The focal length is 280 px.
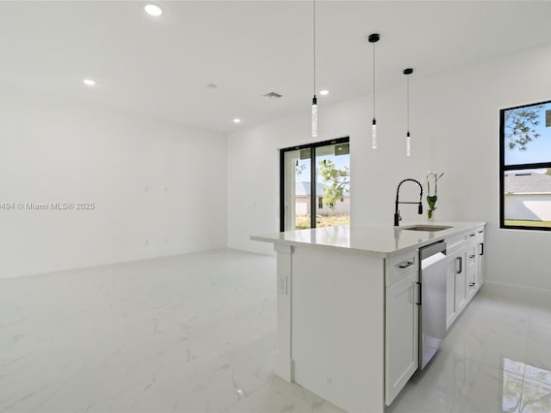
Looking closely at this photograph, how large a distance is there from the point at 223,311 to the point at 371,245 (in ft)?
6.58

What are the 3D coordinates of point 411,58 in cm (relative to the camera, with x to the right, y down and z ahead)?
(165, -178, 338)

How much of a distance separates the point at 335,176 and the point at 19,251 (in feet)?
17.4

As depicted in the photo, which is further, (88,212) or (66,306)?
(88,212)

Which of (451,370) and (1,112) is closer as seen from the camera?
(451,370)

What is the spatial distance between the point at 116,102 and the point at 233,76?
7.80 feet

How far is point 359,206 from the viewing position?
4666 millimetres

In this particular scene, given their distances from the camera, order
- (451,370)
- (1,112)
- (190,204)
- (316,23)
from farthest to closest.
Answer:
(190,204), (1,112), (316,23), (451,370)

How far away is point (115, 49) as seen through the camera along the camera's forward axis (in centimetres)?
323

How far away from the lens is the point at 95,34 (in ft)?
9.62

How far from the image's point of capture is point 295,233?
2.18 metres

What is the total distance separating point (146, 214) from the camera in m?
5.84

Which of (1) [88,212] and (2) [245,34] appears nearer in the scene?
(2) [245,34]

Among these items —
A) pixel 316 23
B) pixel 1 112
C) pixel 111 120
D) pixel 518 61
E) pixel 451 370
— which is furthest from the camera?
pixel 111 120

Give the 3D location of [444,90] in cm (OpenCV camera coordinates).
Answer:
(229, -156, 377)

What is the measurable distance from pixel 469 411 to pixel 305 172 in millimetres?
4635

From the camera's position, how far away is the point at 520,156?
10.9 feet

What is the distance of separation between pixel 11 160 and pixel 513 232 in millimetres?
7068

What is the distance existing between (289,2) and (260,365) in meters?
2.96

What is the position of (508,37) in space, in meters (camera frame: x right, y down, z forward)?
(2.46, -1.78, 2.94)

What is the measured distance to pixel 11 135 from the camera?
444 cm

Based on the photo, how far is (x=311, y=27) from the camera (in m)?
2.79

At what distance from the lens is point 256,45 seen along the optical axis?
10.3ft
